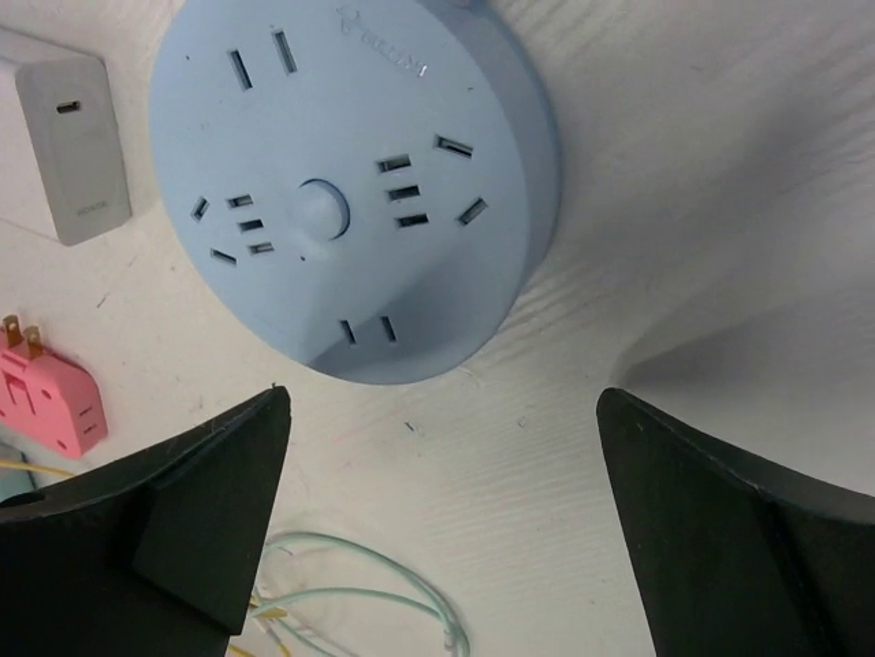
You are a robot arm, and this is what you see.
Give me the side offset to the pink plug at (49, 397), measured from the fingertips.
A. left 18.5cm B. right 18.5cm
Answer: A
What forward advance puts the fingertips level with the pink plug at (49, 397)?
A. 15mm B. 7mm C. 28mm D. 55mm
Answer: D
